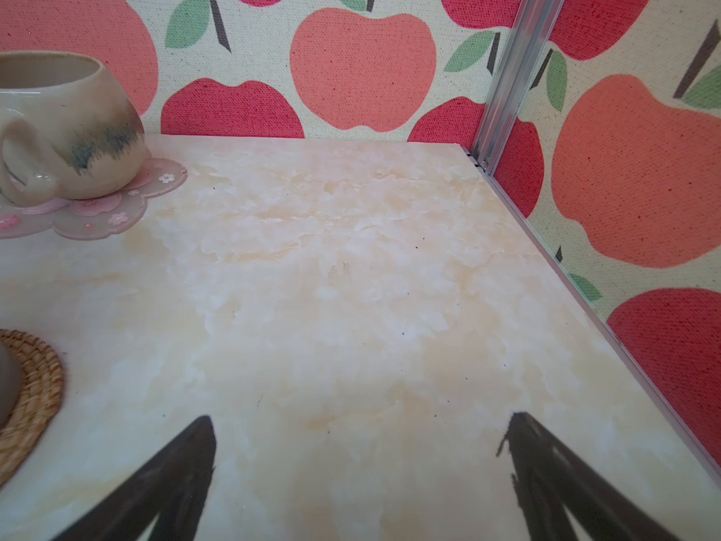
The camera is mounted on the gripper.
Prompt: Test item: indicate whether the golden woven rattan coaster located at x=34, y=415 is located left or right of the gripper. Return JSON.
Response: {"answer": "left"}

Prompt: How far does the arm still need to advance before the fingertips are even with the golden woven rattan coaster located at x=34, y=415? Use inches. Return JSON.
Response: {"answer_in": 1.6}

